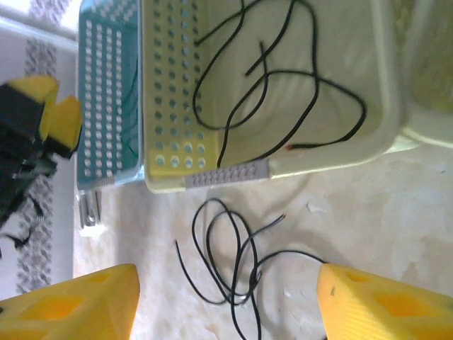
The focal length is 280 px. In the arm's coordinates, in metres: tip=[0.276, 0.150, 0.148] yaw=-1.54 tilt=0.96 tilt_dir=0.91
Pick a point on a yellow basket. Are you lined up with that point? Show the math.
Yellow basket: pixel (166, 107)
Spot straight below the gripper: (379, 238)
Gap right in the image ~ -0.163 m
Gap up in the image ~ 0.117 m
Image right, in the arm's axes = (cos(yaw), sin(yaw)) = (cos(-1.54), sin(-1.54)) = (0.031, -1.000)
Image up, in the arm's axes = (-sin(yaw), cos(yaw)) = (1.000, 0.031)
Move = gap right * image right + gap up * image up = -0.163 * (0.031, -1.000) + 0.117 * (1.000, 0.031) = (0.112, 0.167) m
Target = tip + move = (0.276, 0.150) + (0.112, 0.167) = (0.388, 0.317) m
Length of the move = sqrt(0.112**2 + 0.167**2) = 0.201 m
Lined up (within 0.02 m)? 0.201 >= 0.02, so no
